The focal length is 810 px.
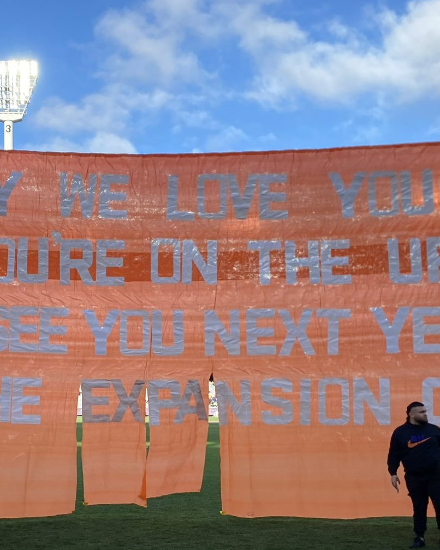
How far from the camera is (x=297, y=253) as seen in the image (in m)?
10.3

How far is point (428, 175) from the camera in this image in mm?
10458

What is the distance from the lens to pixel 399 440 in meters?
9.17

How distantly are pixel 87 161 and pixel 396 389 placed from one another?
476cm

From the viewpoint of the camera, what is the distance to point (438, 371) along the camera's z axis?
987cm

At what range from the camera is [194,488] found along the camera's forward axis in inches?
376

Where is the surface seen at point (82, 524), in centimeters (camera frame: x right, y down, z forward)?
(-191, 347, 1089)

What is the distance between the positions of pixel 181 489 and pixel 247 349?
6.18 ft

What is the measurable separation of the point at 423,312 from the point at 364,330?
736mm

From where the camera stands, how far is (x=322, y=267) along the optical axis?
10.2 metres

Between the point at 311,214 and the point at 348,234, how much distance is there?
1.72 feet

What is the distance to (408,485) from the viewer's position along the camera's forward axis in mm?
9176

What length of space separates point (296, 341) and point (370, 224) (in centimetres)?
174

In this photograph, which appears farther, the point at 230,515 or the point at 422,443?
the point at 230,515

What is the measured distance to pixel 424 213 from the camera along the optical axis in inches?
407

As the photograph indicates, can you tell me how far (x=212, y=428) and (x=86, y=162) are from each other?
25835mm

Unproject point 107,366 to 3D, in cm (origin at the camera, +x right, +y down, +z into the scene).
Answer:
(-138, 113, 980)

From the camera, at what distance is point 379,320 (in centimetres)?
1005

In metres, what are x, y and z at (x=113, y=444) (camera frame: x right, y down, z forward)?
(-1.30, 2.07, 9.65)
